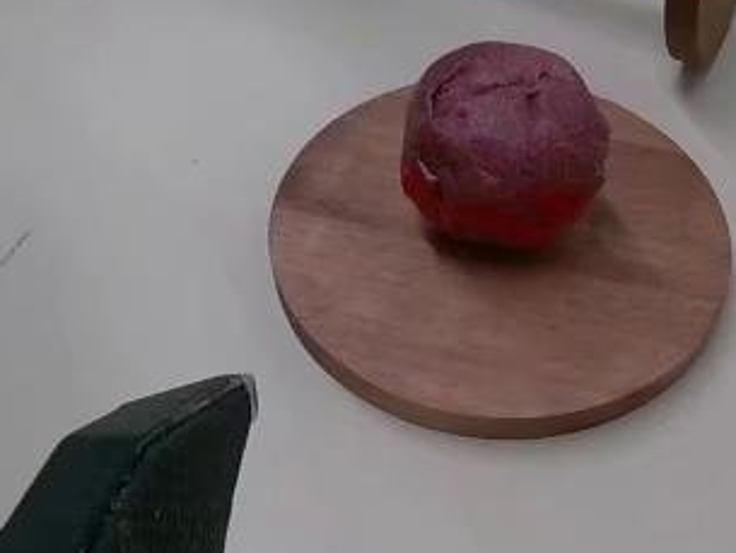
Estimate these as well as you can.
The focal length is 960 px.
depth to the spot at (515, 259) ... 0.28 metres
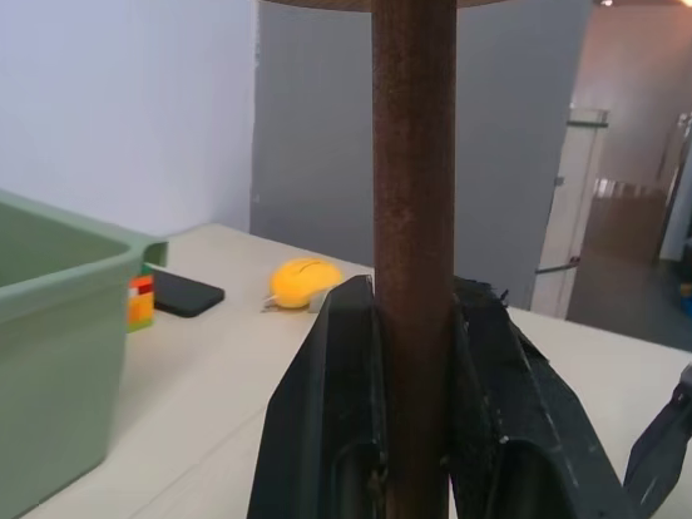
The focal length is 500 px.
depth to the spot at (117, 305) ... 0.29 metres
